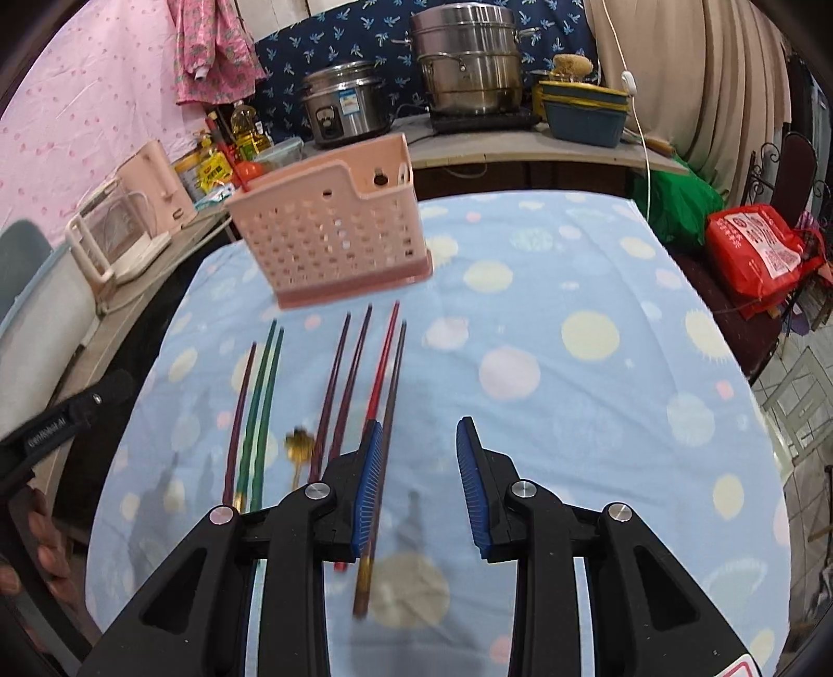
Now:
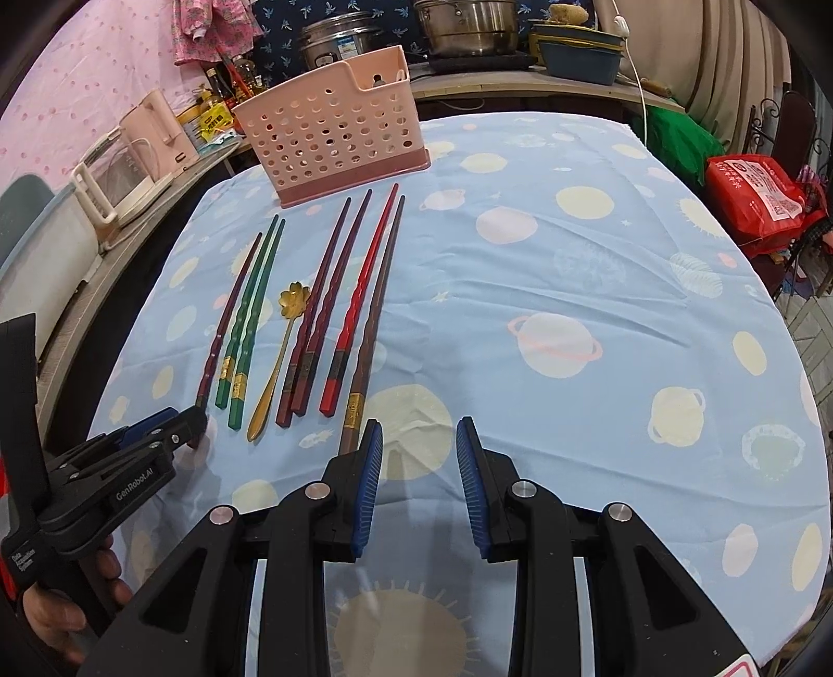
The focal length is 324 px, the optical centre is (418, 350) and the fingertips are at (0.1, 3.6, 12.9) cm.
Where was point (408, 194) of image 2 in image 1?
[410, 320]
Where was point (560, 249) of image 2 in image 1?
[561, 405]
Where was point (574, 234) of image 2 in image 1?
[576, 386]
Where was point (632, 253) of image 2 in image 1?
[631, 405]
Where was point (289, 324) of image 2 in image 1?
[296, 469]
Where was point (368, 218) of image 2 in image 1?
[369, 349]
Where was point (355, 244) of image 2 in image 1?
[357, 383]
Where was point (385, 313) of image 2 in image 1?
[389, 476]
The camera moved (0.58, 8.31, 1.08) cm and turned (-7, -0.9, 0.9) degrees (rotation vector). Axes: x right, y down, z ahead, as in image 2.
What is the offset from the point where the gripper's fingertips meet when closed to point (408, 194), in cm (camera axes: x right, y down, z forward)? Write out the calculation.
Match in image 1: (410, 320)
Lens distortion: too large to triangulate
Depth by eye ≈ 28.2 cm
Right of the camera ≈ -1.0 cm
Down from the camera ≈ -14.8 cm
Offset = (right, down, depth) - fingertips = (-1.0, -14.8, 28.2) - (0.1, 3.6, 12.9) = (-1.1, -18.4, 15.3) cm
If I closed now, would that point be between the fingertips? no
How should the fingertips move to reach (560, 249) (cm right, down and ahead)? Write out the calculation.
Match in image 1: (561, 405)
Lens distortion: too large to triangulate
Depth by eye ≈ 20.2 cm
Right of the camera ≈ 9.9 cm
Down from the camera ≈ -7.0 cm
Offset = (right, down, depth) - fingertips = (9.9, -7.0, 20.2) - (0.1, 3.6, 12.9) = (9.8, -10.6, 7.3) cm
If I closed now, would that point be between the fingertips? no
